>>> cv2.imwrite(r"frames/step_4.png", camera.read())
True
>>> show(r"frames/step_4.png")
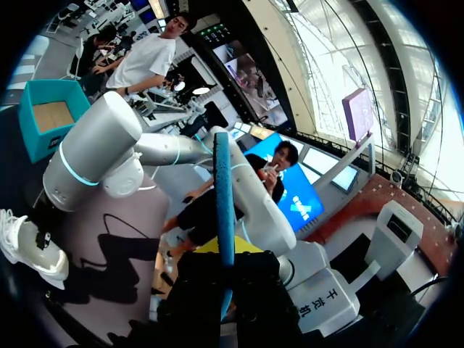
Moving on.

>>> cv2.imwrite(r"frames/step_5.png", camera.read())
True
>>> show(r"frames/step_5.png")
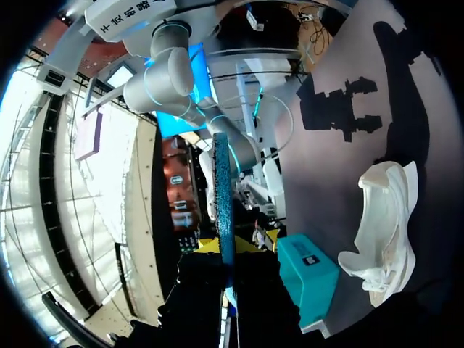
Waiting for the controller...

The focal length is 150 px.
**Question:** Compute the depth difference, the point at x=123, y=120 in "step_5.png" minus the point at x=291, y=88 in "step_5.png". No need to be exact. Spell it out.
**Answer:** Seven feet.

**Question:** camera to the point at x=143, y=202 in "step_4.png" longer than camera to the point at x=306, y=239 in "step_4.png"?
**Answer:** No.

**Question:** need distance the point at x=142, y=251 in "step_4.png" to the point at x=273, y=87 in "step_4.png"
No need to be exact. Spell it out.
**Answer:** Twenty-two feet.

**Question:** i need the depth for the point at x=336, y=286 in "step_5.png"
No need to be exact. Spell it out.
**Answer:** One foot.

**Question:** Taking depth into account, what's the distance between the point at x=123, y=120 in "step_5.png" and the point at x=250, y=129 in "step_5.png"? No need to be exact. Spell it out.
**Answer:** Fifteen feet.

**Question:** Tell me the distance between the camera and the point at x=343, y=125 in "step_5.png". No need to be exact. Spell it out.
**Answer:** One foot.

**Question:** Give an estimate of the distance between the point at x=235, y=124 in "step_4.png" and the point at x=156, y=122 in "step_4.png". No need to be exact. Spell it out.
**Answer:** Seventeen feet.

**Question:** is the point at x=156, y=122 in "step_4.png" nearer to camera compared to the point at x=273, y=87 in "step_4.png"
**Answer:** Yes.

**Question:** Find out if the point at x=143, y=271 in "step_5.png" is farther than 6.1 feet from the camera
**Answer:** Yes.

